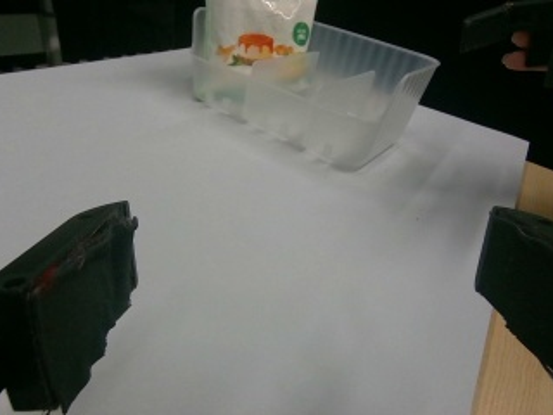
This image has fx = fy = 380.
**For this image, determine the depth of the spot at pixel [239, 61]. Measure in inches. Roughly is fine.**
The spot at pixel [239, 61] appears at a camera distance of 16 inches.

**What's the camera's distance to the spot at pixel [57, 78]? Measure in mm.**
From the lens, the spot at pixel [57, 78] is about 413 millimeters away.

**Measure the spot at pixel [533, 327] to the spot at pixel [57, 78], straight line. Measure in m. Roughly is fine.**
A string stretched from the spot at pixel [533, 327] to the spot at pixel [57, 78] would measure 0.48 meters.

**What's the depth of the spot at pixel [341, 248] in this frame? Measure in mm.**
The spot at pixel [341, 248] sits 259 millimeters from the camera.

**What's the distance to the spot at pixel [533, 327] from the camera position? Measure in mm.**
The distance between the lens and the spot at pixel [533, 327] is 74 millimeters.

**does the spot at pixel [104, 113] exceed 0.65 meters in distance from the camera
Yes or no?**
no

